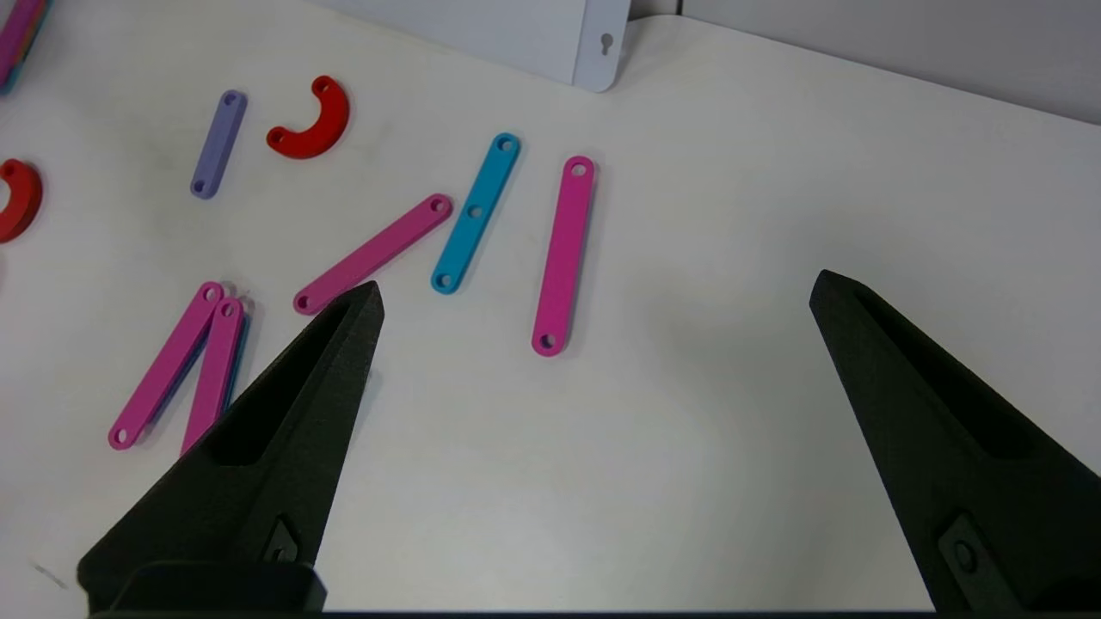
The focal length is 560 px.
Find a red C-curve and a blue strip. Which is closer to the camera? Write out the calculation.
Red C-curve: at (299, 144), depth: about 41.0 cm
Blue strip: at (457, 256), depth: about 37.1 cm
Depths: 37.1 < 41.0
Closer: blue strip
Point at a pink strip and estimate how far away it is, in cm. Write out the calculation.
Pixel: (415, 224)
Opposite edges: (297, 310), (449, 198)
Size in pixels = sqrt((449 - 297)^2 + (310 - 198)^2) = 189 px
Actual size: about 13.3 cm
Distance from the camera = focal length * actual size / size in pixels = 560 * 13.3 / 189 = 39.4 cm
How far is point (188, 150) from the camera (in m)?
0.434
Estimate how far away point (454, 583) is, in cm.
33.4
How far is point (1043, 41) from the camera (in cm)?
30.5
